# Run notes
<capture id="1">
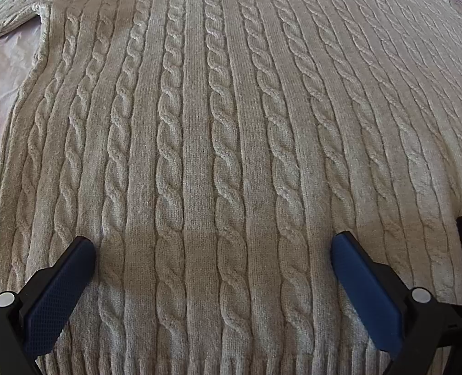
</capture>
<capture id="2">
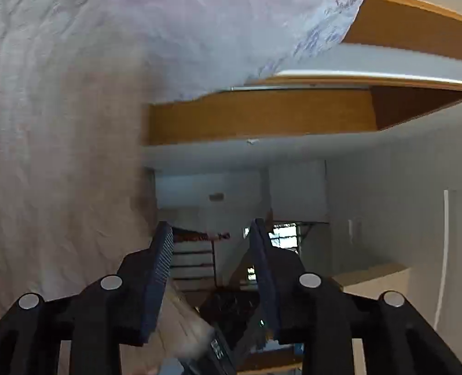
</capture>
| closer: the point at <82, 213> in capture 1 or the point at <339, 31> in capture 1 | the point at <82, 213> in capture 1 |
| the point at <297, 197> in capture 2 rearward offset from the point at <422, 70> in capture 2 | 4312 mm |
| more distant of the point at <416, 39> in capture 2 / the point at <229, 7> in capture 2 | the point at <416, 39> in capture 2 |
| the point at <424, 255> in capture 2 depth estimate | 2131 mm |
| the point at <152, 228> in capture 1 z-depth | 116 mm |
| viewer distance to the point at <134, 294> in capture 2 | 81 mm |
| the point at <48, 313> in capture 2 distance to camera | 67 mm |
